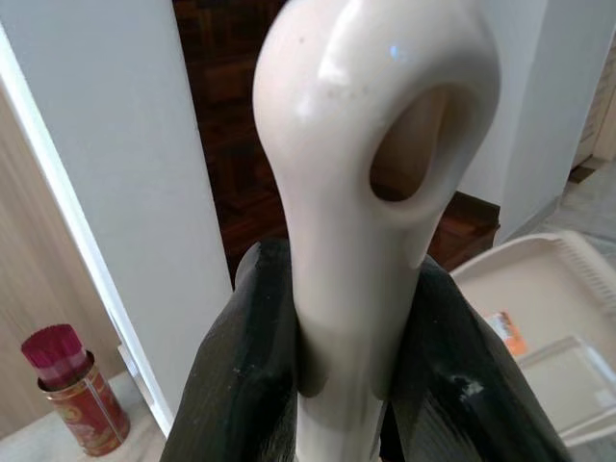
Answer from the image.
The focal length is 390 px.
Query: From where this photo was taken, how far away is the surface at <125, 19>?
A. 69.8 cm B. 36.9 cm
Result: B.
Query: From where this photo was taken, how far away is the surface at <535, 78>?
A. 46.3 cm B. 101.8 cm
Result: B.
Query: From where this photo was taken, how far away is the surface at <167, 92>?
A. 41.9 cm B. 67.6 cm
Result: A.
Query: From where this photo was taken, how far away is the surface at <53, 442>?
A. 90.9 cm B. 185.5 cm C. 378.7 cm D. 44.5 cm
Result: A.
Query: From where this photo was taken, how far away is the surface at <96, 216>?
A. 22.0 cm B. 42.4 cm
Result: B.
